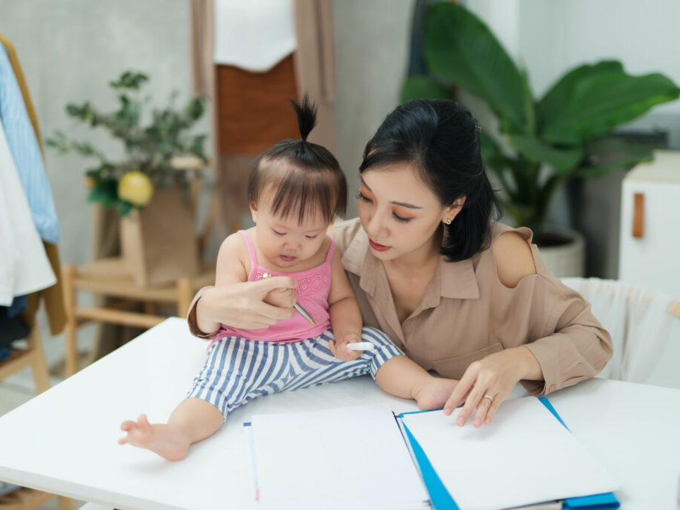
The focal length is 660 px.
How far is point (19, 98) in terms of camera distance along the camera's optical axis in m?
1.80

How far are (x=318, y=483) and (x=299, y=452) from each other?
0.08 meters

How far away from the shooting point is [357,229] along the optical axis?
1440mm

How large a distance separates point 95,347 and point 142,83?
1391 millimetres

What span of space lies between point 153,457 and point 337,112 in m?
2.66

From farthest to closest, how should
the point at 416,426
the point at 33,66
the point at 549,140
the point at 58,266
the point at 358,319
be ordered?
the point at 33,66 > the point at 549,140 > the point at 58,266 > the point at 358,319 > the point at 416,426

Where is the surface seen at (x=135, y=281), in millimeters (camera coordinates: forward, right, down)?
(2801, -871, 111)

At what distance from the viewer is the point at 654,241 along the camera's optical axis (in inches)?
91.0

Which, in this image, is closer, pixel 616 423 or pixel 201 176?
pixel 616 423

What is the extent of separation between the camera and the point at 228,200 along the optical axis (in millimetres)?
2945

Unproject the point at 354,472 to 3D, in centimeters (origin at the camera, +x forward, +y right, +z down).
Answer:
(95, 2, 31)

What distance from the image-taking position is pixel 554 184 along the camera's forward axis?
2.90 meters

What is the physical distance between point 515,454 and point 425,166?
1.62ft

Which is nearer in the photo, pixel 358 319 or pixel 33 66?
pixel 358 319

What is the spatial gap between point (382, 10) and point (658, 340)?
7.23ft

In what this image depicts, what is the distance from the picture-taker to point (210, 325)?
1216 millimetres

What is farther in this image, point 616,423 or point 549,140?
point 549,140

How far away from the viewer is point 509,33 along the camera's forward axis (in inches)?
118

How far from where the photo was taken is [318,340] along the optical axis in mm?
1246

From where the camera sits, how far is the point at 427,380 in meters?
1.18

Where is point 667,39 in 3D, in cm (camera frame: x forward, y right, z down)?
(295, 145, -95)

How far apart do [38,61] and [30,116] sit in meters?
1.68

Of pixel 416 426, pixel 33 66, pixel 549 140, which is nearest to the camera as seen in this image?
pixel 416 426
